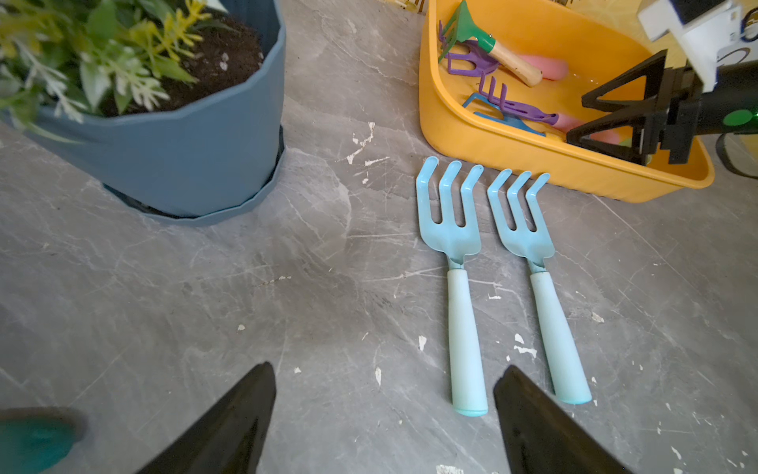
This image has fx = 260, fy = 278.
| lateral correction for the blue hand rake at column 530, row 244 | right |
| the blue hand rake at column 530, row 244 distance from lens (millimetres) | 278 |
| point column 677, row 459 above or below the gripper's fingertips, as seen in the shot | below |
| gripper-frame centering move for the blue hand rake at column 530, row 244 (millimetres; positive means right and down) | [157, 50] |
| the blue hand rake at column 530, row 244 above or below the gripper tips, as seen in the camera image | above |
